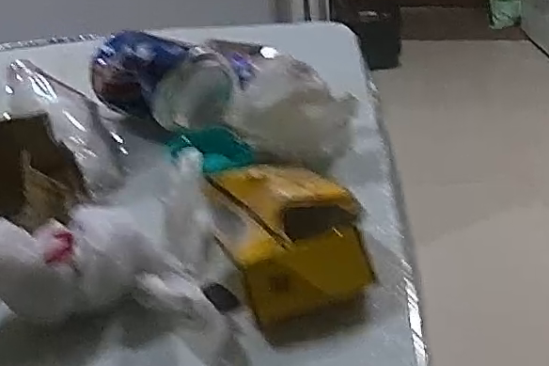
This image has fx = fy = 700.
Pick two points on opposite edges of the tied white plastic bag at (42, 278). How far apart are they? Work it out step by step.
Physical span ≈ 4.5 cm
Edges: (36, 322), (51, 222)
Span in pixels = sqrt((51 - 36)^2 + (322 - 222)^2) = 101 px
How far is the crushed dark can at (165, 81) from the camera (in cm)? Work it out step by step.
Physical span ≈ 5.3 cm
Edges: (152, 120), (179, 41)
Span in pixels = sqrt((179 - 152)^2 + (120 - 41)^2) = 83 px
Depth = focal length * physical span / span in pixels = 700 * 5.3 / 83 = 44.7 cm
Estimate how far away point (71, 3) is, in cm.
121.0
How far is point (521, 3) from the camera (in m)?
2.707
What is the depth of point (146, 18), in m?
1.206
